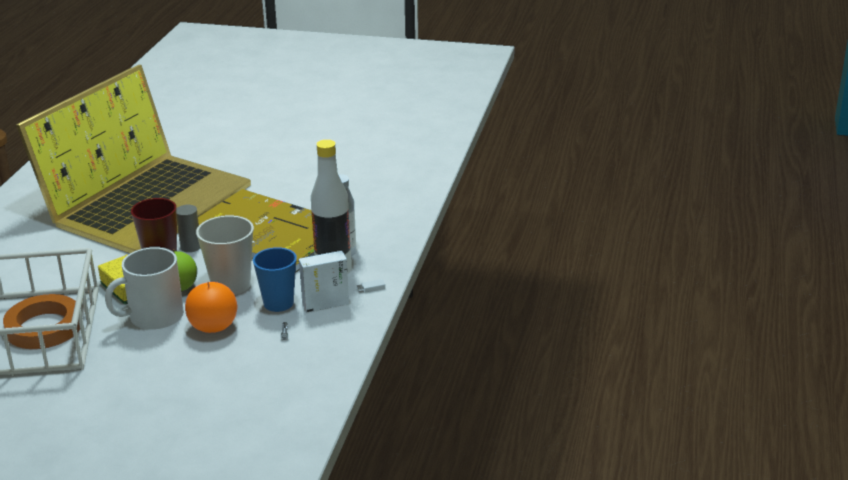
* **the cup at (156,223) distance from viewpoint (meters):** 2.02
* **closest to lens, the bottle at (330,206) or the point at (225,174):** bottle at (330,206)
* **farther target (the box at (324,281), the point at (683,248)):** point at (683,248)
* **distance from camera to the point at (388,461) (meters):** 2.85
